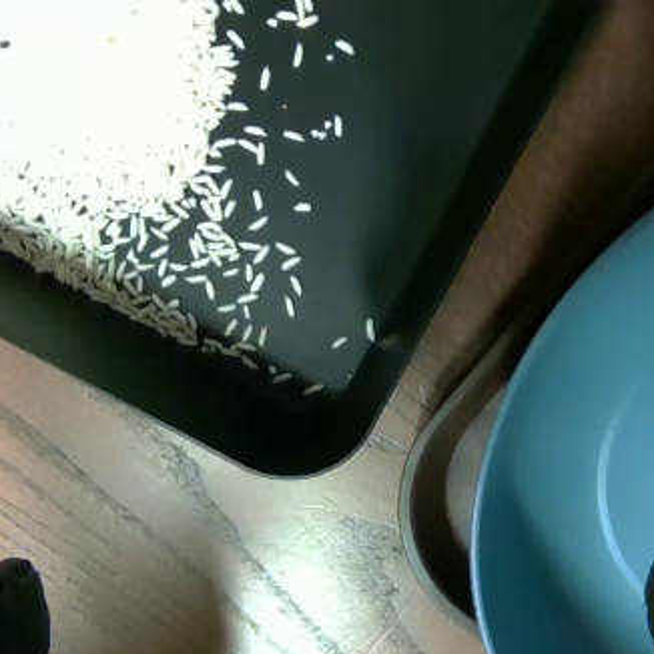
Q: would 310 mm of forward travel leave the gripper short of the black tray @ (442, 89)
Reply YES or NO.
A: NO
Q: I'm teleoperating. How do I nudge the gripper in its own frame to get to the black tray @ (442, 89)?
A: 29 mm right, 61 mm up and 129 mm forward
